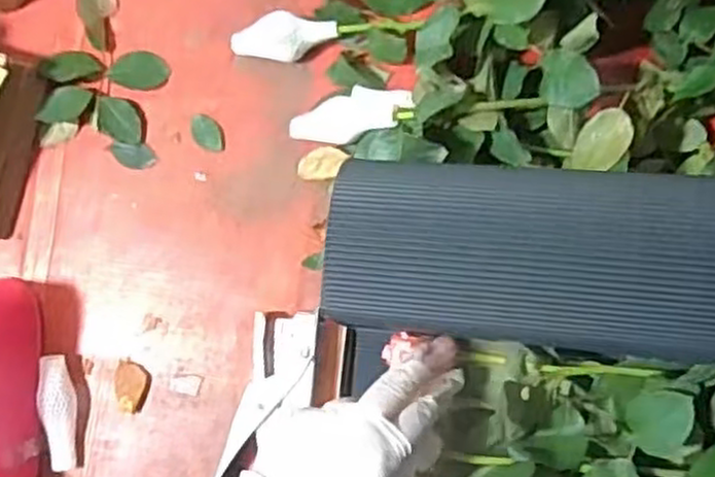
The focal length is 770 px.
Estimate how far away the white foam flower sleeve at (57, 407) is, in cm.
59.6
